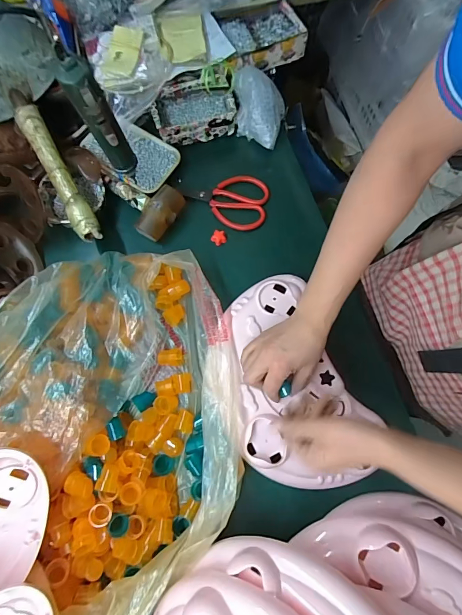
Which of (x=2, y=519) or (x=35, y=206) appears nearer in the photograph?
(x=2, y=519)

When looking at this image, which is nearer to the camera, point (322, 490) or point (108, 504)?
point (108, 504)

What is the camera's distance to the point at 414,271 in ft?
1.573

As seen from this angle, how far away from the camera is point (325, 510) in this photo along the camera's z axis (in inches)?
19.98

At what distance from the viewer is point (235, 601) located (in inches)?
14.30

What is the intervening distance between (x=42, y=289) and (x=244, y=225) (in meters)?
0.344

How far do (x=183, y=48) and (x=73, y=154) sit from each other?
292 millimetres

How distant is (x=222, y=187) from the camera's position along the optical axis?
24.93 inches

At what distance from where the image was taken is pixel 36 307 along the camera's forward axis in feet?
1.549

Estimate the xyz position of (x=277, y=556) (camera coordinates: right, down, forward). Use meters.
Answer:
(0.053, 0.285, 0.396)

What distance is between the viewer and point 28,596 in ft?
1.306

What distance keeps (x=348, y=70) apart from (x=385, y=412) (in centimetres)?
100.1

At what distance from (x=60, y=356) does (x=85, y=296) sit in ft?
0.314

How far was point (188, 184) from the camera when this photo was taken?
2.091ft

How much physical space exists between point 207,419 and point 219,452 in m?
0.048

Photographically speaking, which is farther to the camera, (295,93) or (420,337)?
(295,93)

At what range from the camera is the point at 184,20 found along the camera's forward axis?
26.22 inches

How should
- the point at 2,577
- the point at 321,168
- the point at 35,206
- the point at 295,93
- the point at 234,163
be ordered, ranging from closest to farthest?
the point at 2,577
the point at 35,206
the point at 234,163
the point at 321,168
the point at 295,93

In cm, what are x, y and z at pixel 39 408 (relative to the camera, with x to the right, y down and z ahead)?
(-25.9, 13.6, 46.5)

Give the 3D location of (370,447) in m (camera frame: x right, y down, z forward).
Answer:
(0.149, 0.148, 0.369)

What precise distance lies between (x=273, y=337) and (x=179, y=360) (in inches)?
6.68

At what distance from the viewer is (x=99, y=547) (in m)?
0.459

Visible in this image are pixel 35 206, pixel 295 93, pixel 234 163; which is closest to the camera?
pixel 35 206
